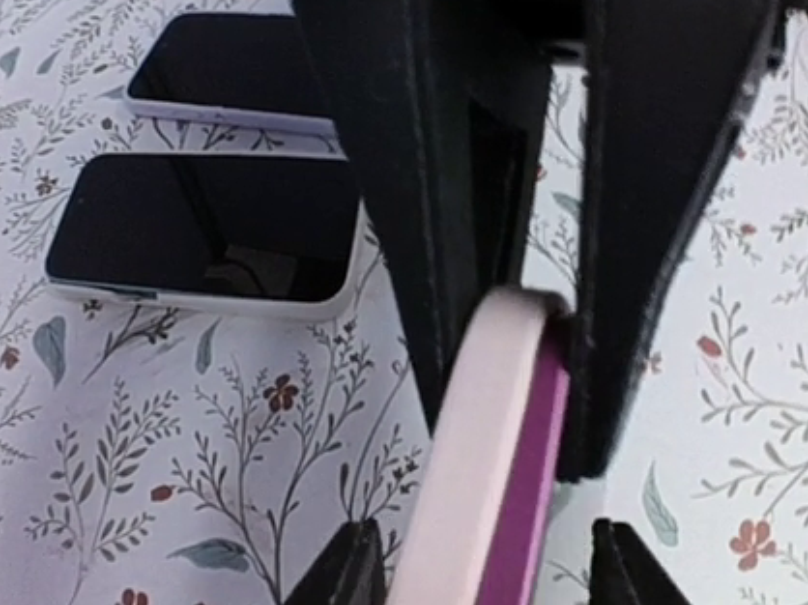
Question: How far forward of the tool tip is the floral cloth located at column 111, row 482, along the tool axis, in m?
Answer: Approx. 0.087m.

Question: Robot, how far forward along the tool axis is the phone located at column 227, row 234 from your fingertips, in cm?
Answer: Approx. 17.3cm.

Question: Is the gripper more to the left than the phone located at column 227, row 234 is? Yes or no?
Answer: No.

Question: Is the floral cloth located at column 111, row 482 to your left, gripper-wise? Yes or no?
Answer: Yes.

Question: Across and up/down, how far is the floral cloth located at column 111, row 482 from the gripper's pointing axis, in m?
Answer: 0.147m to the left, then 0.099m down.

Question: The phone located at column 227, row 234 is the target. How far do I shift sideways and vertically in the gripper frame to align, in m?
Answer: 0.110m to the left, then 0.033m down.

